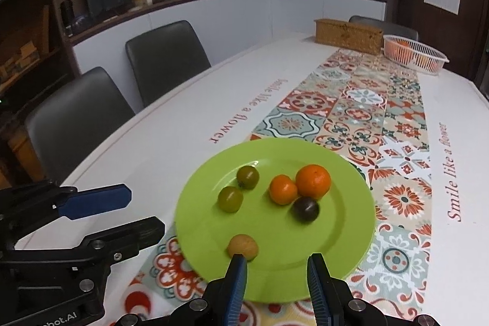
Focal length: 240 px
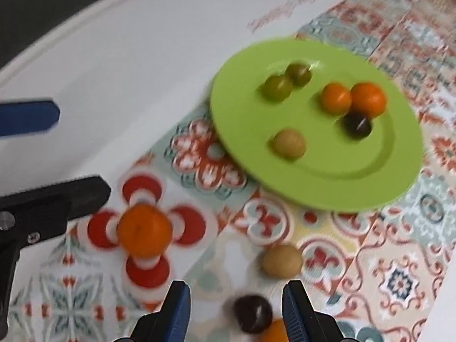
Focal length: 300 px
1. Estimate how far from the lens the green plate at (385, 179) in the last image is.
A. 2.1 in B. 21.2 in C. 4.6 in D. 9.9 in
D
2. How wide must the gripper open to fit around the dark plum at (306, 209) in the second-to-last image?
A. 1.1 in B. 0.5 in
A
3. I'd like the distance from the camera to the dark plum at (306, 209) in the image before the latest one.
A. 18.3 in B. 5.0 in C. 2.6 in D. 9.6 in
D
